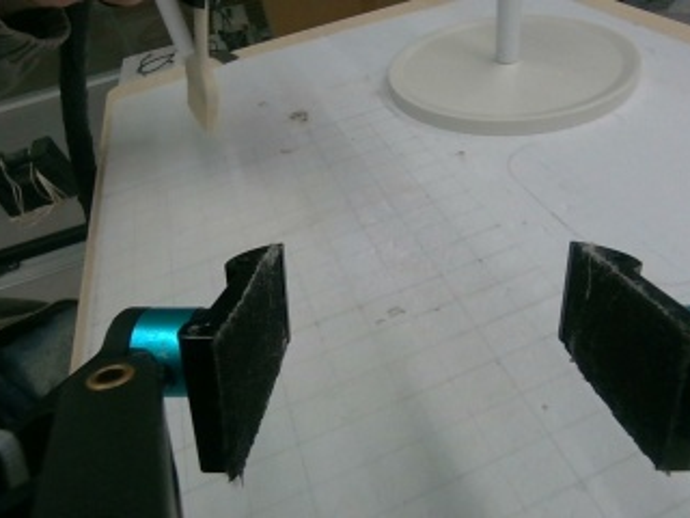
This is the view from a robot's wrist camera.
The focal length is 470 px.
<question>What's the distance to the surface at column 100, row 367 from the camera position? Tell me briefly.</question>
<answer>It's 6.9 cm away.</answer>
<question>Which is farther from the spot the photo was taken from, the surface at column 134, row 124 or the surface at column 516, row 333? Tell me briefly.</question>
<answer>The surface at column 134, row 124 is more distant.</answer>
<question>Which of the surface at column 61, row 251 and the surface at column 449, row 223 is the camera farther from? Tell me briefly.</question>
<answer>Probably the surface at column 61, row 251.</answer>
